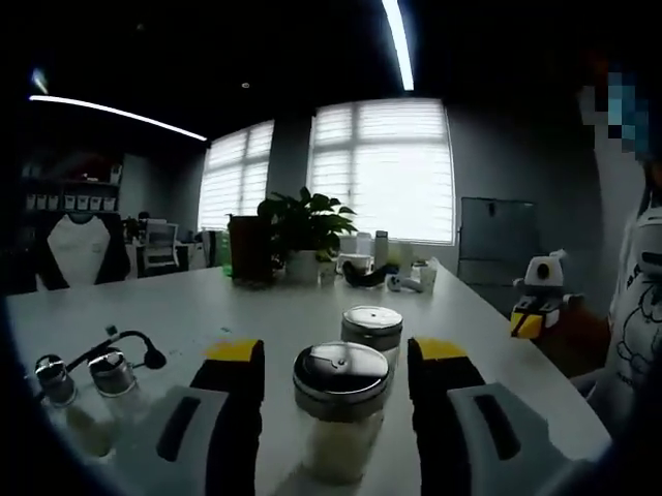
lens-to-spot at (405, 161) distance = 7.4 feet.
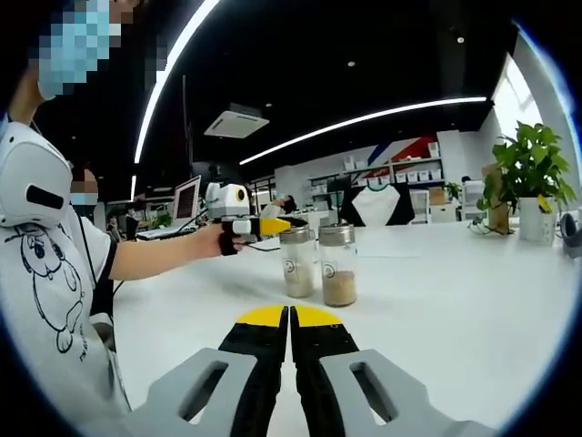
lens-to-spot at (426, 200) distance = 6.6 feet.
